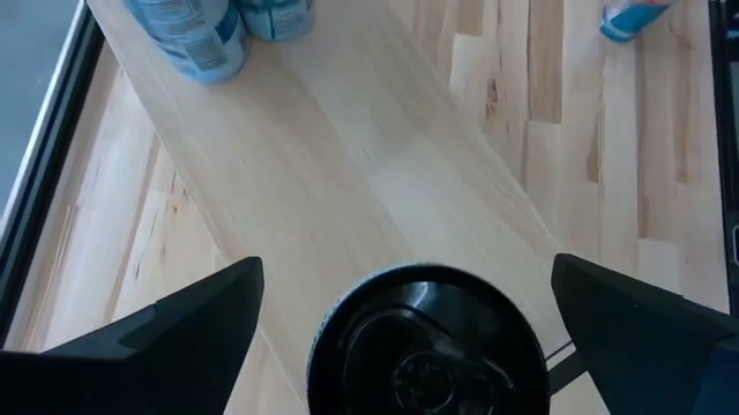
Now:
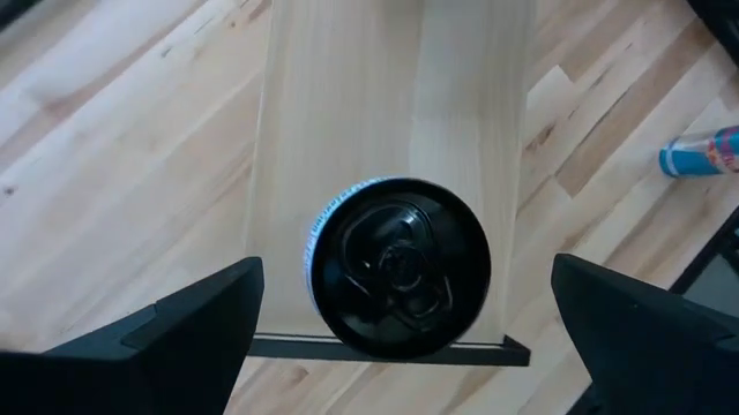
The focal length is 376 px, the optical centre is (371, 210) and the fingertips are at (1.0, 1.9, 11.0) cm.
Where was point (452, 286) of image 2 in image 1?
[500, 365]
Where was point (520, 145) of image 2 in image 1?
[477, 129]
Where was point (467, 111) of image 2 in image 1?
[409, 136]
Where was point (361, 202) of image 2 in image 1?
[336, 339]
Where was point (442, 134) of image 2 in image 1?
[403, 171]
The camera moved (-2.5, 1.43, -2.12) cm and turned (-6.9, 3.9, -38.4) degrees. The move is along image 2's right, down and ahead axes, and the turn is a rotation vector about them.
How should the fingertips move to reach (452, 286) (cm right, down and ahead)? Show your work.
In image 1: (500, 365)
Lens distortion: small
With the camera's turn undone = (500, 365) rotated by (6.9, -3.9, 38.4) degrees = (367, 351)
Disparity in x = 367 - 452 = -85 px
Pixels from centre = 367 - 371 = -4 px
Depth = (focal length * move right - pixels from centre * move ahead) / disparity = (376 * (-2.5) - (-4) * (-2.12)) / (-85) = (-940 - 8.48) / (-85) = -948.48 / (-85) = 11.2 cm
Right of the camera = (x - centre x) * depth / focal length = (452 - 371) * 11.2 / 376 = 2.4 cm
Down from the camera = (y - centre y) * depth / focal length = (286 - 210) * 11.2 / 376 = 2.3 cm
Offset = (right, down, depth) - fingertips = (2.4, 2.3, 11.2) - (1.0, 1.9, 11.0) = (1.4, 0.4, 0.2) cm
Between the fingers? yes
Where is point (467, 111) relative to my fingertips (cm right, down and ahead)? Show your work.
In image 1: (409, 136)
Lens distortion: small
With the camera's turn undone = (409, 136) rotated by (6.9, -3.9, 38.4) degrees = (439, 124)
Disparity in x = 439 - 467 = -28 px
Pixels from centre = 439 - 371 = 68 px
Depth = (focal length * move right - pixels from centre * move ahead) / disparity = (376 * (-2.5) - 68 * (-2.12)) / (-28) = (-940 - (-144.16)) / (-28) = -795.84 / (-28) = 28.4 cm
Right of the camera = (x - centre x) * depth / focal length = (467 - 371) * 28.4 / 376 = 7.3 cm
Down from the camera = (y - centre y) * depth / focal length = (111 - 210) * 28.4 / 376 = -7.5 cm
Offset = (right, down, depth) - fingertips = (7.3, -7.5, 28.4) - (1.0, 1.9, 11.0) = (6.3, -9.4, 17.4) cm
Between the fingers? no
